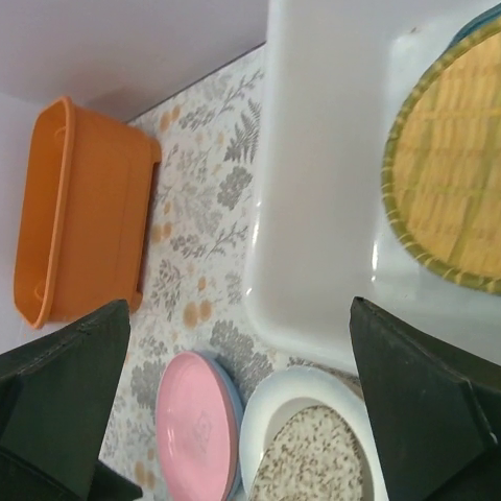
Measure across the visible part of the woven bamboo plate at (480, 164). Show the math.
Real size ≈ 17.2 cm
Edges: (479, 30), (479, 289)
Size in the image = 289 - 30 = 259 px
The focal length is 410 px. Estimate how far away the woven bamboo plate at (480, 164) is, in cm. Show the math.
Depth = focal length * real size / size in the image = 410 * 17.2 / 259 = 27.2 cm
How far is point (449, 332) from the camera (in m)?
0.32
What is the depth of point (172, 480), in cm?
54.8
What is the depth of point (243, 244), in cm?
52.3
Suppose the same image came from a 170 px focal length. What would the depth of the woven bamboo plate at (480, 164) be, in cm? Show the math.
Depth = focal length * real size / size in the image = 170 * 17.2 / 259 = 11.3 cm
